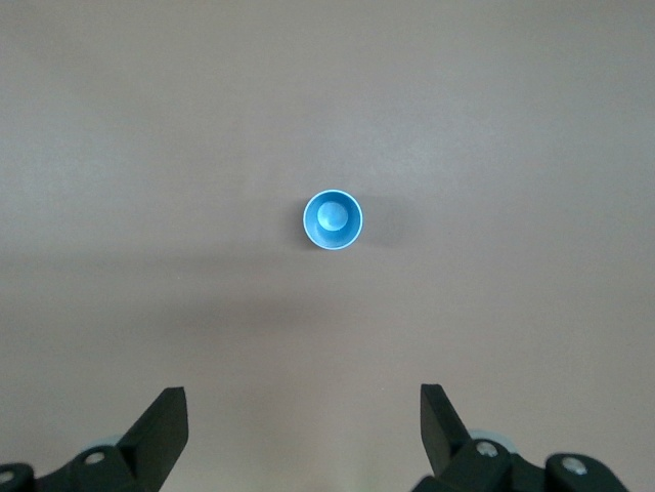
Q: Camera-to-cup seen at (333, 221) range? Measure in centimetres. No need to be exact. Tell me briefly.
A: It's 62cm away.
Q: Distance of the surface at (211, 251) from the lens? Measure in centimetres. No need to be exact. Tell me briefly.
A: Around 63cm.
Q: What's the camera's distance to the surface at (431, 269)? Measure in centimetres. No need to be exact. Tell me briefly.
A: About 63cm from the camera.
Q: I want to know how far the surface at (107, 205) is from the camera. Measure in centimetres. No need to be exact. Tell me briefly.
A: I'd estimate 63cm.
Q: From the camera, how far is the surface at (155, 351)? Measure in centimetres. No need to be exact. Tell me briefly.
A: Somewhere near 66cm.
